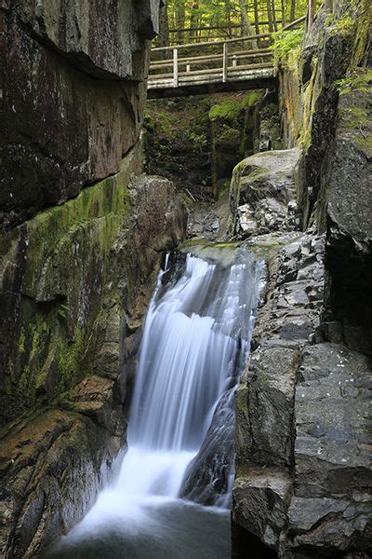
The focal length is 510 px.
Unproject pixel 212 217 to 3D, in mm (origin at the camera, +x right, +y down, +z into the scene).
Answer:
(870, -2029, 16844)

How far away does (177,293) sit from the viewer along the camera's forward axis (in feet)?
32.9

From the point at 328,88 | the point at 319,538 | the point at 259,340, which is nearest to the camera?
the point at 319,538

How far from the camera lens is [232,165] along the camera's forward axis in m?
18.1

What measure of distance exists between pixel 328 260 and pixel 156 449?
4.61 m

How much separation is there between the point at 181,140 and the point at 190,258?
9671 millimetres

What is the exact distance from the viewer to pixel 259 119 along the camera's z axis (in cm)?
1747

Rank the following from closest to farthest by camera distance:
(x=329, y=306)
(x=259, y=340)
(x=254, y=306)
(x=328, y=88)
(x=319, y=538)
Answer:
1. (x=319, y=538)
2. (x=329, y=306)
3. (x=259, y=340)
4. (x=328, y=88)
5. (x=254, y=306)

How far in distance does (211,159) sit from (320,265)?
11900mm

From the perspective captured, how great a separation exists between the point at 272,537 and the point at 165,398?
4.35 metres

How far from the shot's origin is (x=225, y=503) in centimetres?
622

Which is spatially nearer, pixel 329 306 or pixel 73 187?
pixel 329 306

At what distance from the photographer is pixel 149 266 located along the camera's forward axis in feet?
33.7

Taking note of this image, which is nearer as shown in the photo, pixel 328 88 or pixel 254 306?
pixel 328 88

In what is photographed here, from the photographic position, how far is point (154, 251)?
34.6ft

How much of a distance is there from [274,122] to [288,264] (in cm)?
1026

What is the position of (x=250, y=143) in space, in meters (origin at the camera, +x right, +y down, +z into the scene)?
(2.26, -4.74, 17.98)

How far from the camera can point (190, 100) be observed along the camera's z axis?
68.9 ft

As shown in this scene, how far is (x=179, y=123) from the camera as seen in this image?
66.0 feet

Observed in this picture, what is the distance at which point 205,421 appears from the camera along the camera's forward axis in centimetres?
779

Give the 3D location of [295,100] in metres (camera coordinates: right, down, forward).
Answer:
(2.96, -4.85, 13.91)

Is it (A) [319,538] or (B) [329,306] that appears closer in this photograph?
(A) [319,538]

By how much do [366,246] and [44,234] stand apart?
13.2ft
